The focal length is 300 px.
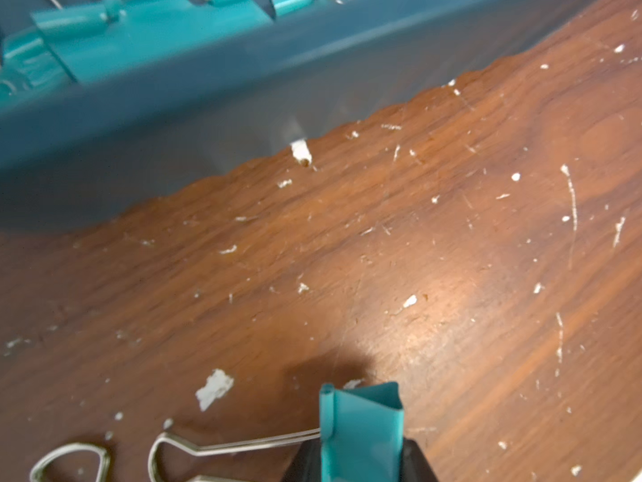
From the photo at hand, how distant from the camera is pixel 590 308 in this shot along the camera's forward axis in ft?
0.391

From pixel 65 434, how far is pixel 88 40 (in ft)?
0.339

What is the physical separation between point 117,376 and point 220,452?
0.040 meters

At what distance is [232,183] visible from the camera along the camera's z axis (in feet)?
0.345

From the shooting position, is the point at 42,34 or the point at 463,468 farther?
the point at 463,468

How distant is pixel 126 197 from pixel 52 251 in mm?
27

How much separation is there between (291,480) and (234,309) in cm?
5.1

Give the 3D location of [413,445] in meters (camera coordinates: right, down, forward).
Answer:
(0.027, 0.056, 0.081)

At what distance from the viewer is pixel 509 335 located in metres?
0.114

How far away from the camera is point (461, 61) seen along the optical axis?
11.0 centimetres

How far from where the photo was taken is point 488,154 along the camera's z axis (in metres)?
0.116

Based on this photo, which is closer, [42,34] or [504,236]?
[42,34]

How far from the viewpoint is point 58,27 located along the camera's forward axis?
8.4 centimetres

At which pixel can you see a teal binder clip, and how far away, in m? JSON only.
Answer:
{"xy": [361, 424], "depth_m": 0.082}

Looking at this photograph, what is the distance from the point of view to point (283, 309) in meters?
0.105

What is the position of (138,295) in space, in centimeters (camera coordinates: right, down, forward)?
(-5.6, 1.6, 10.1)

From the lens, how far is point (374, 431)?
0.080 m
